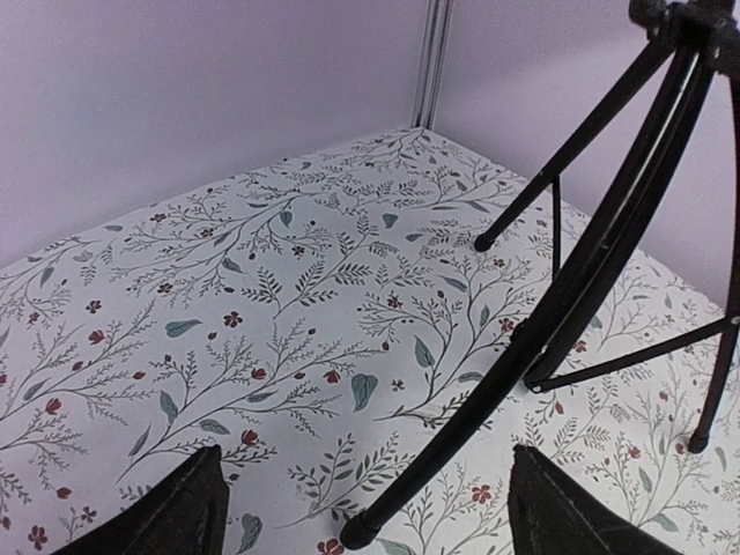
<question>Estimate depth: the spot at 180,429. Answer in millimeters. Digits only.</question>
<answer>239</answer>
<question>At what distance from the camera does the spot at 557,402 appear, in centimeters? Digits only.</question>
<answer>28.3</answer>
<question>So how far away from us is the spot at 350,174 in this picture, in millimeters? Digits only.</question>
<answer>529</answer>
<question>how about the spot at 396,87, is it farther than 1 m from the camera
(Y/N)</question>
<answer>N</answer>
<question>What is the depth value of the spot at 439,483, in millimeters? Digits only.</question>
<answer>231</answer>
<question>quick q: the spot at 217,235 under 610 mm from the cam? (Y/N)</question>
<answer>Y</answer>
